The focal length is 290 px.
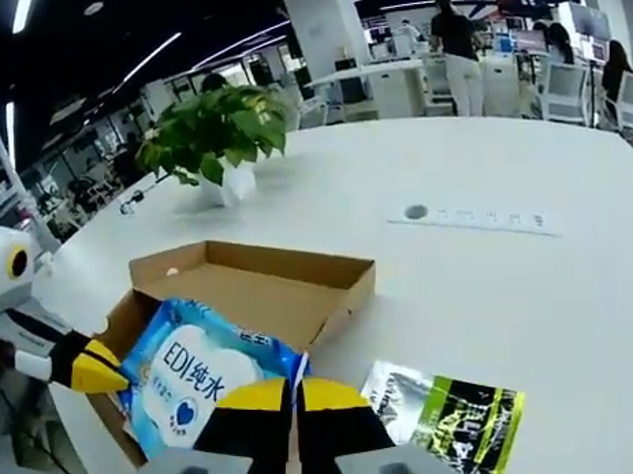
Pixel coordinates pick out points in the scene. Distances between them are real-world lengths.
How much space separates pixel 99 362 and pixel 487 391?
334mm

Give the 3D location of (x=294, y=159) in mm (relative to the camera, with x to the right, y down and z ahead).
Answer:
(-63, -235, 843)

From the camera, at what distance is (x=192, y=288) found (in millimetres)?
355

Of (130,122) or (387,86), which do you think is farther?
(130,122)

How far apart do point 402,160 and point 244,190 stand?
0.396 meters

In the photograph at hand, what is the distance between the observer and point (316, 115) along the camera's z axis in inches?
105.90

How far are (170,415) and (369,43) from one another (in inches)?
246.39

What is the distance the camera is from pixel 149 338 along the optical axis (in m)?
0.189

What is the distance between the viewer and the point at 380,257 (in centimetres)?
40.0

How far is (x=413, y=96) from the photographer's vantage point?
2701mm

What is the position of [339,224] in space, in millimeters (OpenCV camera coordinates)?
(40, -21, 495)

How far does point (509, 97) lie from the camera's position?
2014mm

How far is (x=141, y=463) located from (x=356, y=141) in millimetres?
863

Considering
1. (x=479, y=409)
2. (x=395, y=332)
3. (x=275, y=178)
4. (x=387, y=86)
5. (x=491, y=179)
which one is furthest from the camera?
(x=387, y=86)

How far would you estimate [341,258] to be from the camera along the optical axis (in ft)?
1.125

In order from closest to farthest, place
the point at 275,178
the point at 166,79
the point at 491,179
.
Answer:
the point at 491,179
the point at 275,178
the point at 166,79

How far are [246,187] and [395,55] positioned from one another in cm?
500.4

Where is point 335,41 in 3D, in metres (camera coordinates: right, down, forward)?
(0.427, -3.617, 4.440)

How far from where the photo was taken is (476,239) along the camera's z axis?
0.369 metres

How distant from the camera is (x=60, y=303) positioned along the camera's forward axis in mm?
588

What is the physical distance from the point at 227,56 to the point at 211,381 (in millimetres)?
6787

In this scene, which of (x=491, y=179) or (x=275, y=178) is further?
(x=275, y=178)

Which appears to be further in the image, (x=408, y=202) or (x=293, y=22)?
(x=293, y=22)
